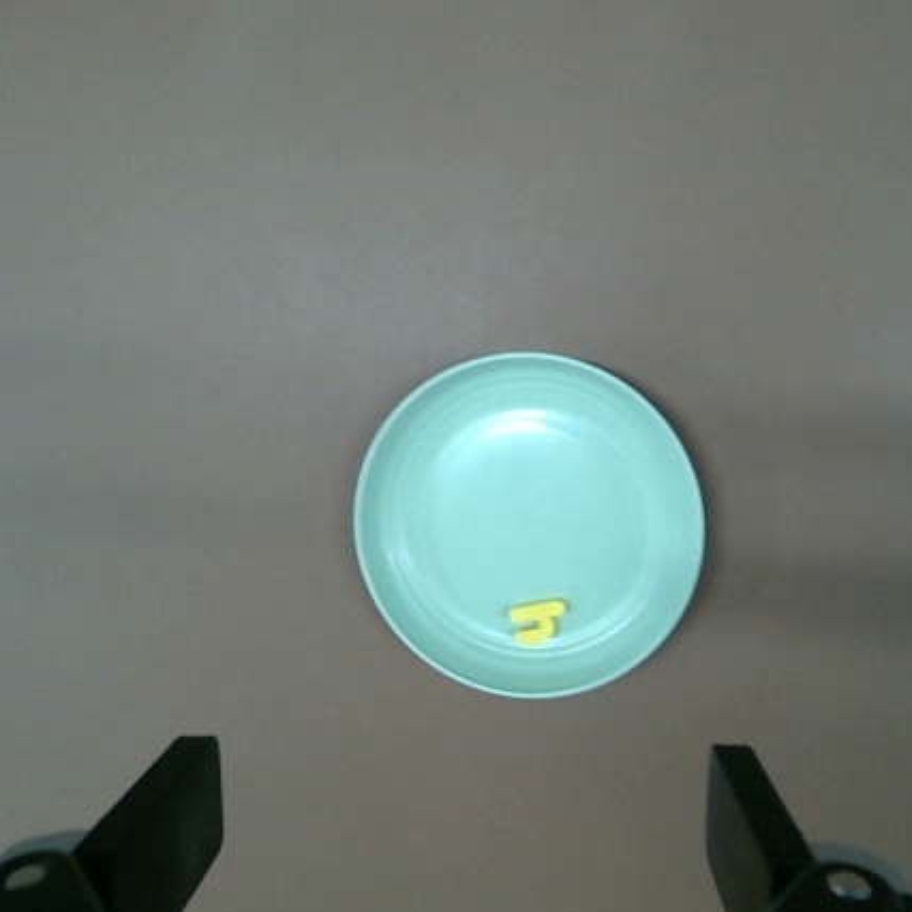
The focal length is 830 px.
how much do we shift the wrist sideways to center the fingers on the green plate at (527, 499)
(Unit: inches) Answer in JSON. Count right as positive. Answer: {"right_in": 0.6}
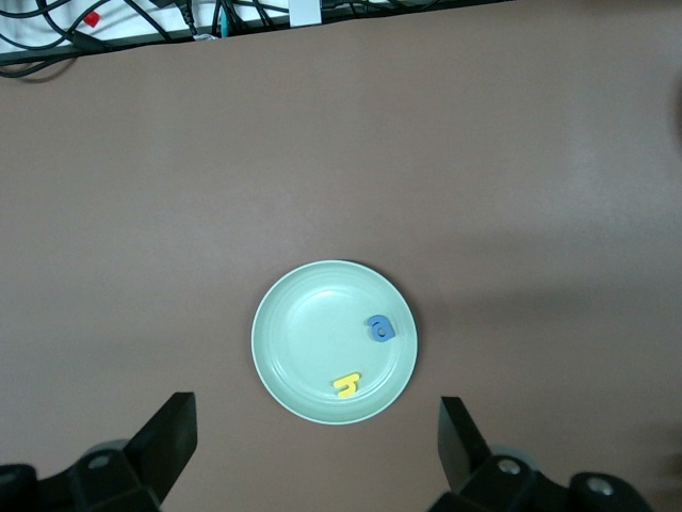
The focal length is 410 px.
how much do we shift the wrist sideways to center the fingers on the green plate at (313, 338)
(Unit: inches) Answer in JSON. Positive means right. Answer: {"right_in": -1.1}
